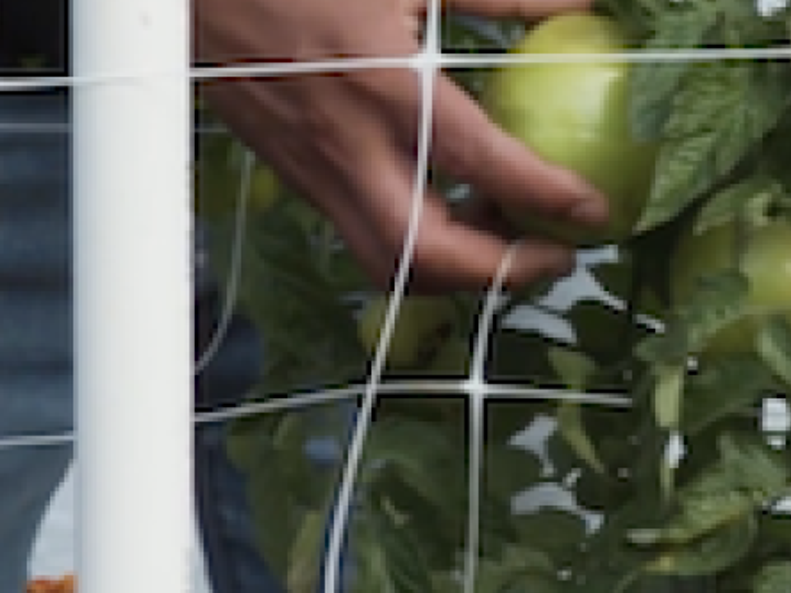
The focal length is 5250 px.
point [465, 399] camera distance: 1.59 m.
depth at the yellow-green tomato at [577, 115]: 1.54 m.
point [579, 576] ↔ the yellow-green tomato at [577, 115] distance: 0.14 m.
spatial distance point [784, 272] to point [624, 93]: 0.07 m.
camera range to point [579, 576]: 1.56 m.
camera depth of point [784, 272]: 1.52 m.
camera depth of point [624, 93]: 1.53 m.
